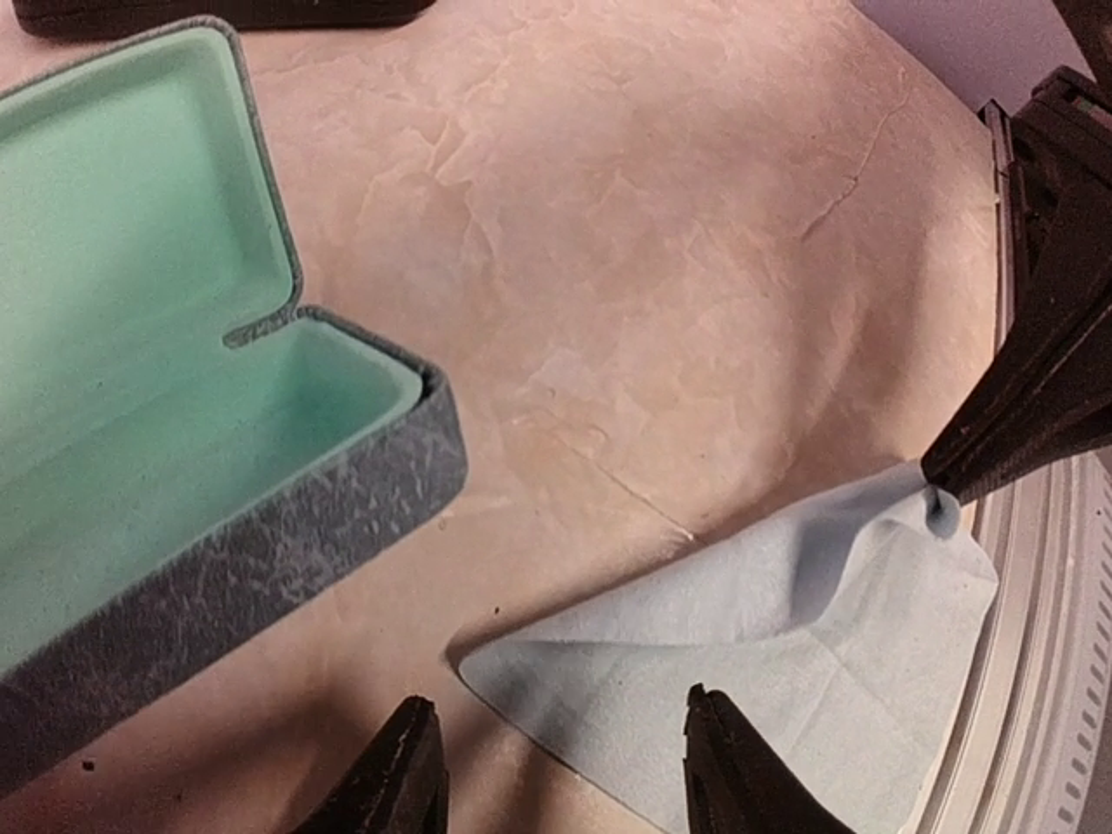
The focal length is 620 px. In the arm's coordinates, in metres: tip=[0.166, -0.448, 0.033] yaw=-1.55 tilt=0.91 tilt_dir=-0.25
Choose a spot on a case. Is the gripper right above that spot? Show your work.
Case: at (214, 443)
Going straight down, the gripper lands at: (524, 712)
Error right in the picture ≈ -0.066 m
Error up in the picture ≈ 0.048 m
Picture right, in the arm's axes = (cos(yaw), sin(yaw)) = (cos(-1.55), sin(-1.55)) = (0.021, -1.000)
Picture up, in the arm's axes = (-sin(yaw), cos(yaw)) = (1.000, 0.021)
Move = error right × picture right + error up × picture up = -0.066 × (0.021, -1.000) + 0.048 × (1.000, 0.021) = (0.047, 0.067) m
Target = tip + move = (0.166, -0.448) + (0.047, 0.067) = (0.213, -0.381) m
Length of the move = √(0.047² + 0.067²) = 0.082 m
Lined up (within 0.02 m)? 0.082 ≥ 0.02, so no
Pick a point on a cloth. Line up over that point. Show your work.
Cloth: at (820, 574)
Going straight down, the gripper lands at: (524, 712)
Error right in the picture ≈ 0.063 m
Error up in the picture ≈ 0.027 m
Picture right, in the arm's axes = (cos(yaw), sin(yaw)) = (cos(-1.55), sin(-1.55)) = (0.021, -1.000)
Picture up, in the arm's axes = (-sin(yaw), cos(yaw)) = (1.000, 0.021)
Move = error right × picture right + error up × picture up = 0.063 × (0.021, -1.000) + 0.027 × (1.000, 0.021) = (0.028, -0.062) m
Target = tip + move = (0.166, -0.448) + (0.028, -0.062) = (0.194, -0.510) m
Length of the move = √(0.028² + (-0.062)²) = 0.068 m
Lined up to begin with (within 0.02 m)? 0.068 ≥ 0.02, so no
